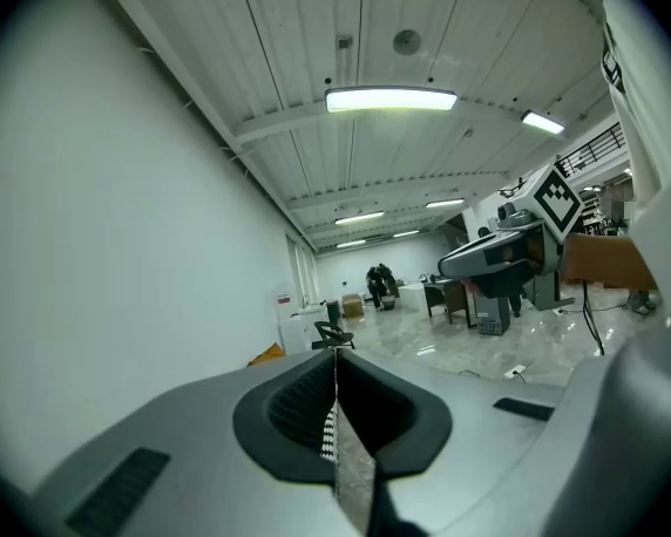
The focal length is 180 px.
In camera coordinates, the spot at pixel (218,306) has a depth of 3.9ft.
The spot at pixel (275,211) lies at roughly 10.5ft from the camera.
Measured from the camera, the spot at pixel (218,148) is 4.7ft away.
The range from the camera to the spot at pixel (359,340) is 11.1ft.
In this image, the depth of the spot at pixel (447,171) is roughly 10.6ft.
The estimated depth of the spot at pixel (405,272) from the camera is 17.4ft.
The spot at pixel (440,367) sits 5.9ft from the camera.
